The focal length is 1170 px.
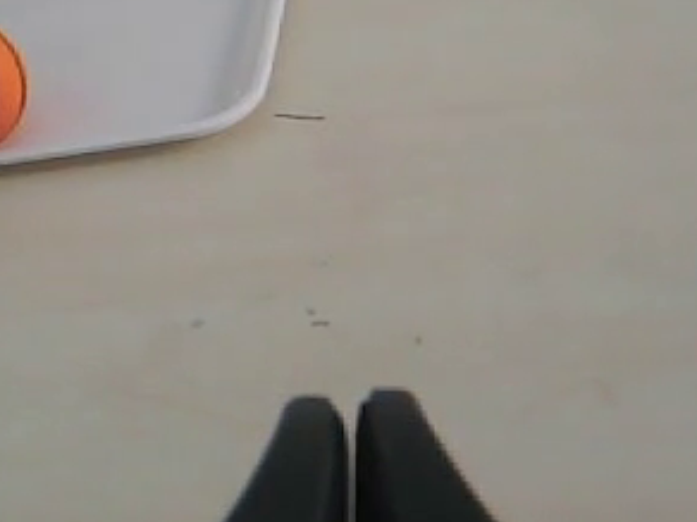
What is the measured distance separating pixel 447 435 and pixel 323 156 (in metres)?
0.15

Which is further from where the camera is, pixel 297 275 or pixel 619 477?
pixel 297 275

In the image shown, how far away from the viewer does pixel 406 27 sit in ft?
1.72

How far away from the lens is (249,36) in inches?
21.32

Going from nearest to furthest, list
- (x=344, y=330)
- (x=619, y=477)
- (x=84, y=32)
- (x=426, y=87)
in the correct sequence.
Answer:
(x=619, y=477) → (x=344, y=330) → (x=426, y=87) → (x=84, y=32)

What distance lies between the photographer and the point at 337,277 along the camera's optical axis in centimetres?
40.4

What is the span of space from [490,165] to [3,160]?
20.5 centimetres

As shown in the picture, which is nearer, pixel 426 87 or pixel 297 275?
pixel 297 275

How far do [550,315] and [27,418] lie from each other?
0.556 feet

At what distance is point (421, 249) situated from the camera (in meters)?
0.41

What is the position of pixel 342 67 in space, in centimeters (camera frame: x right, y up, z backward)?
(-0.3, 8.4, -50.7)

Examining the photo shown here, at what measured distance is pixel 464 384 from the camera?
0.36 metres

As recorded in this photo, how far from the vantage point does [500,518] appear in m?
0.32

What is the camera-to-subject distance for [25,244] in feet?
1.49

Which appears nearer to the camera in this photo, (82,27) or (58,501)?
(58,501)

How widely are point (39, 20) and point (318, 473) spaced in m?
0.54

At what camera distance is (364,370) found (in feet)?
1.21

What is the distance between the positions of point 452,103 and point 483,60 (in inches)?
1.28

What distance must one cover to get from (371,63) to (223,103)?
67 mm

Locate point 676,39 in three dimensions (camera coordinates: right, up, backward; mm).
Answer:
(134, 91, -476)

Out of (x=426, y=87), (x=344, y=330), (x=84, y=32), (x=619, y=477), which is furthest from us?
(x=84, y=32)

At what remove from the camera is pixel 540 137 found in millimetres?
443

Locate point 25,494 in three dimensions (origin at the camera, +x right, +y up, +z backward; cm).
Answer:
(-9.6, -6.9, -35.9)
